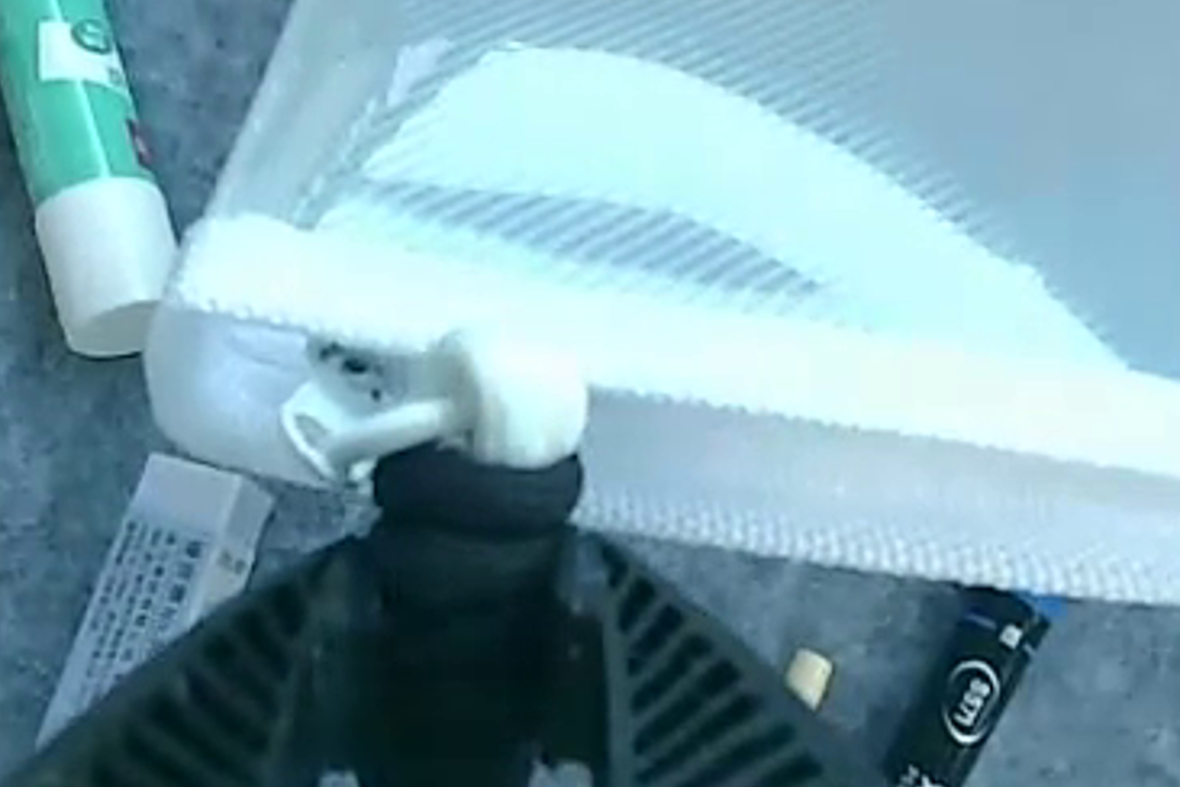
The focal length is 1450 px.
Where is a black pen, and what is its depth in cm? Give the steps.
Position in the image: (972, 704)
Edge pixels: (923, 685), (997, 722)
Size in the image = sqrt((997 - 923)^2 + (722 - 685)^2) = 83 px
Physical size ≈ 1.1 cm
Depth = focal length * physical size / size in the image = 1450 * 1.1 / 83 = 19.2 cm
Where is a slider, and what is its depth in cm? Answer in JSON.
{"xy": [459, 391], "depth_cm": 12.0}
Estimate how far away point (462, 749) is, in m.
0.121
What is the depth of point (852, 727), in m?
0.209
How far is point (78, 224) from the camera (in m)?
0.222
